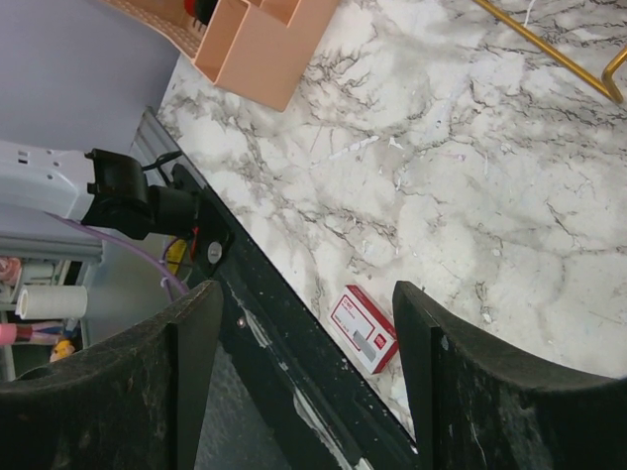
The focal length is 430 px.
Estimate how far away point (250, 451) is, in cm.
45.3
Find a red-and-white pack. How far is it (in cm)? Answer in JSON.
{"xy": [364, 326], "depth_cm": 35.2}
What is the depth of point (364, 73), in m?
0.40
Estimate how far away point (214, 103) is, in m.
0.60
